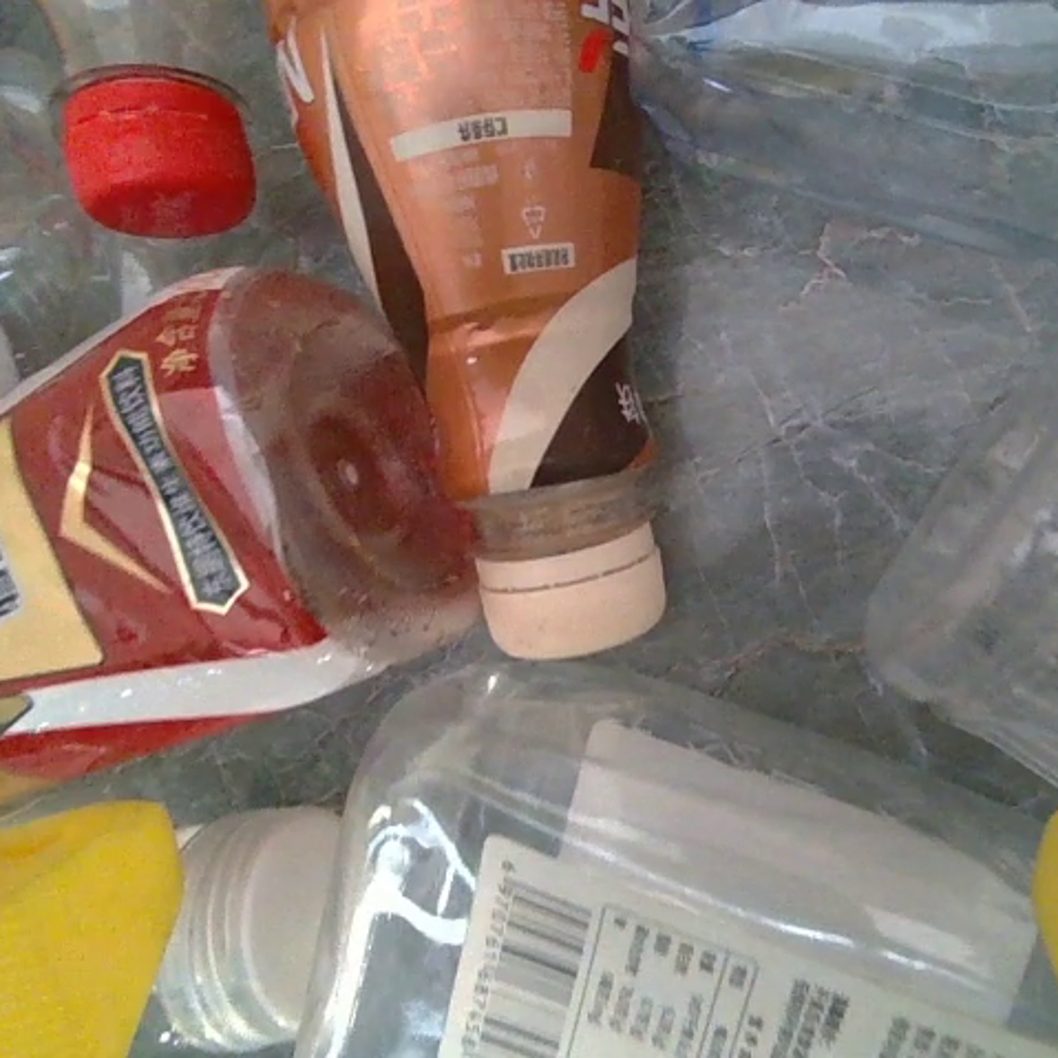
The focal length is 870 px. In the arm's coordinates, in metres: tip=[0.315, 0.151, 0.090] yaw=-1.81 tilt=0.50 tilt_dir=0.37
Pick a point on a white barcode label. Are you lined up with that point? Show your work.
White barcode label: at (729, 937)
Going straight down, the gripper lands at: (670, 761)
Gap right in the picture ~ 0.010 m
Gap up in the picture ~ -0.020 m
Picture right, in the arm's axes = (cos(yaw), sin(yaw)) = (cos(-1.81), sin(-1.81)) = (-0.237, -0.972)
Picture up, in the arm's axes = (-sin(yaw), cos(yaw)) = (0.972, -0.237)
Move = gap right * picture right + gap up * picture up = 0.010 * (-0.237, -0.972) + (-0.020) * (0.972, -0.237) = (-0.022, -0.005) m
Goal = tip + move = (0.315, 0.151) + (-0.022, -0.005) = (0.293, 0.146) m
Distance to move = sqrt((-0.022)**2 + (-0.005)**2) = 0.023 m
Lined up (within 0.02 m)? 0.023 >= 0.02, so no
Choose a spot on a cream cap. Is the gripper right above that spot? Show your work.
Cream cap: at (575, 595)
Going straight down, the gripper lands at: (670, 761)
Gap right in the picture ~ -0.020 m
Gap up in the picture ~ 0.021 m
Picture right, in the arm's axes = (cos(yaw), sin(yaw)) = (cos(-1.81), sin(-1.81)) = (-0.237, -0.972)
Picture up, in the arm's axes = (-sin(yaw), cos(yaw)) = (0.972, -0.237)
Move = gap right * picture right + gap up * picture up = -0.020 * (-0.237, -0.972) + 0.021 * (0.972, -0.237) = (0.025, 0.014) m
Goal = tip + move = (0.315, 0.151) + (0.025, 0.014) = (0.340, 0.165) m
Distance to move = sqrt(0.025**2 + 0.014**2) = 0.029 m
Lined up (within 0.02 m)? 0.029 >= 0.02, so no
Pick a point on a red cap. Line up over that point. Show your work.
Red cap: at (160, 153)
Going straight down, the gripper lands at: (670, 761)
Gap right in the picture ~ -0.088 m
Gap up in the picture ~ 0.095 m
Picture right, in the arm's axes = (cos(yaw), sin(yaw)) = (cos(-1.81), sin(-1.81)) = (-0.237, -0.972)
Picture up, in the arm's axes = (-sin(yaw), cos(yaw)) = (0.972, -0.237)
Move = gap right * picture right + gap up * picture up = -0.088 * (-0.237, -0.972) + 0.095 * (0.972, -0.237) = (0.113, 0.063) m
Goal = tip + move = (0.315, 0.151) + (0.113, 0.063) = (0.428, 0.214) m
Distance to move = sqrt(0.113**2 + 0.063**2) = 0.129 m
Lined up to begin with (within 0.02 m)? 0.129 >= 0.02, so no
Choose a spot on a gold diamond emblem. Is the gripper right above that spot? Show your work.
Gold diamond emblem: at (76, 520)
Going straight down, the gripper lands at: (670, 761)
Gap right in the picture ~ -0.081 m
Gap up in the picture ~ 0.034 m
Picture right, in the arm's axes = (cos(yaw), sin(yaw)) = (cos(-1.81), sin(-1.81)) = (-0.237, -0.972)
Picture up, in the arm's axes = (-sin(yaw), cos(yaw)) = (0.972, -0.237)
Move = gap right * picture right + gap up * picture up = -0.081 * (-0.237, -0.972) + 0.034 * (0.972, -0.237) = (0.052, 0.071) m
Goal = tip + move = (0.315, 0.151) + (0.052, 0.071) = (0.367, 0.222) m
Distance to move = sqrt(0.052**2 + 0.071**2) = 0.088 m
Lined up (within 0.02 m)? 0.088 >= 0.02, so no
